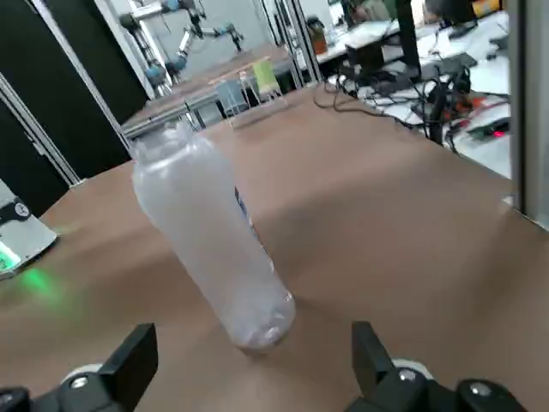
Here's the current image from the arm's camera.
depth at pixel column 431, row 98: 0.640 m.
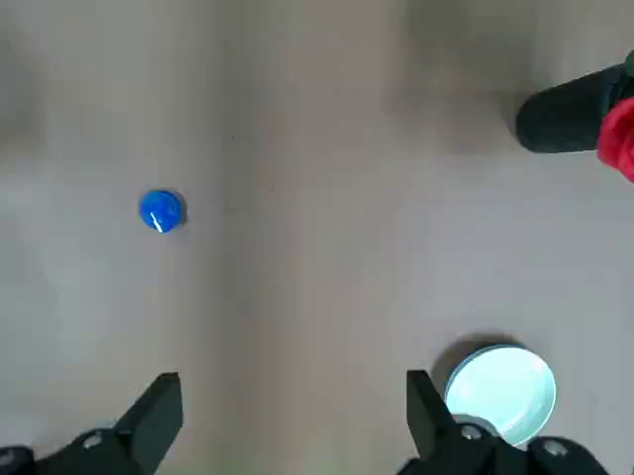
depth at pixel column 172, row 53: 0.586 m.
